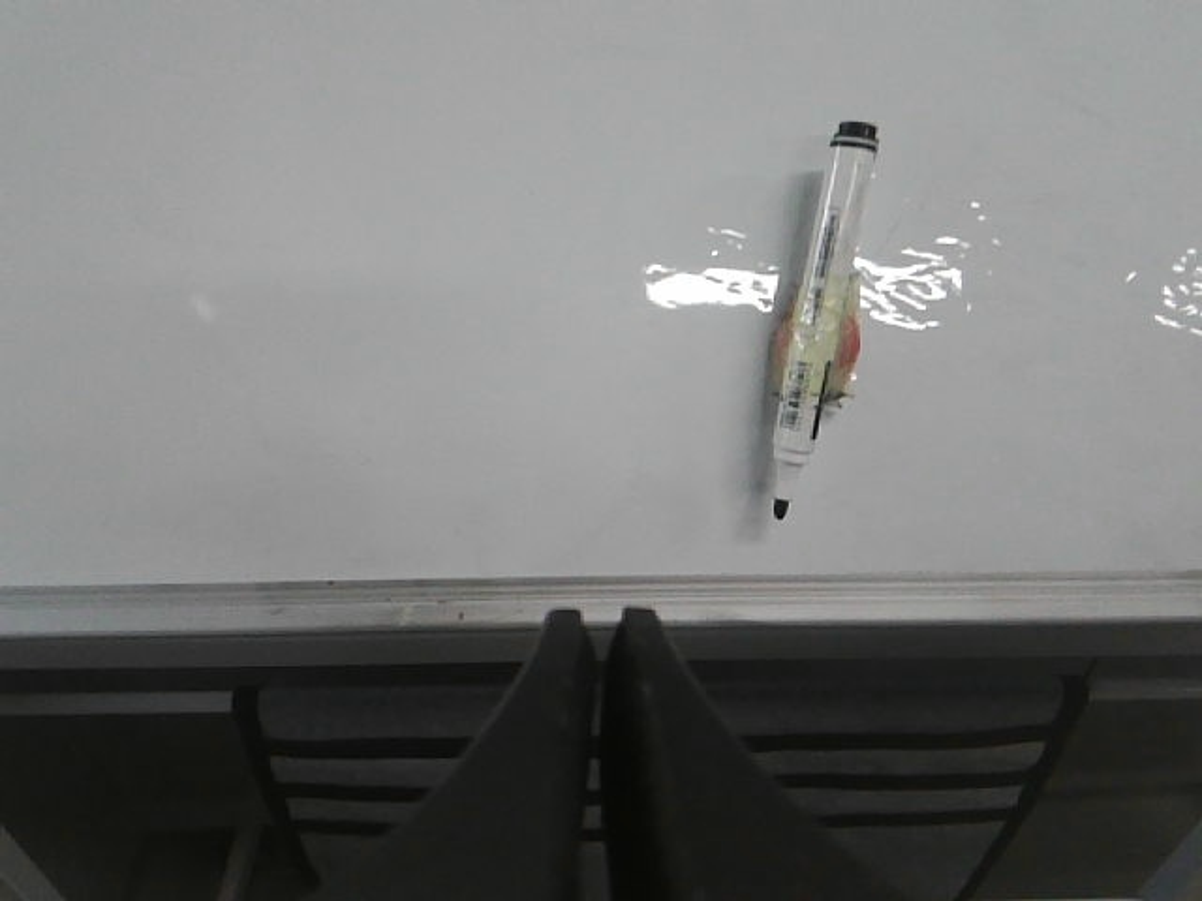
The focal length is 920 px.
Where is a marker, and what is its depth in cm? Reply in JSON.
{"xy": [816, 370], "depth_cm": 31.2}
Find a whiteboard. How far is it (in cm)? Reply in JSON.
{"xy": [361, 305], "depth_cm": 33.4}
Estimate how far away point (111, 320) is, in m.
0.334
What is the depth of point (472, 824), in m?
0.069
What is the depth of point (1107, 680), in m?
0.450
